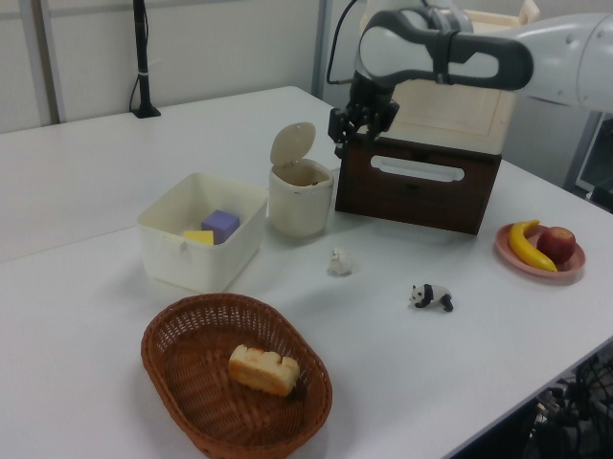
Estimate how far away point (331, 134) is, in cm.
104.4
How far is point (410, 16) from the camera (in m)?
0.796
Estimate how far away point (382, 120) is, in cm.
110.0
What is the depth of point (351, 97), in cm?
100.6
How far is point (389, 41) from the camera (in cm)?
78.2
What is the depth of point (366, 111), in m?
1.027
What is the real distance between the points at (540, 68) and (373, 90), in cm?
33.7
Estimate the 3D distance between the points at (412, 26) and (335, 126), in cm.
27.4
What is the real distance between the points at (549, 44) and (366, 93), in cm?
35.6
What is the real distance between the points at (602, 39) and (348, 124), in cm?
48.1
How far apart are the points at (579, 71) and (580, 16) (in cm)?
7.8
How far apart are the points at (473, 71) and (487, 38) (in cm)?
4.0
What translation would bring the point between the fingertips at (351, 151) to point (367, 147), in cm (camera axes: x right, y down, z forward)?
3.0, -0.8, 0.9
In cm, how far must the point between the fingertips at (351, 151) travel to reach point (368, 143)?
3.5
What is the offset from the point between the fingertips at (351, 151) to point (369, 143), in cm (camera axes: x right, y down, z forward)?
3.3, -1.5, 0.1
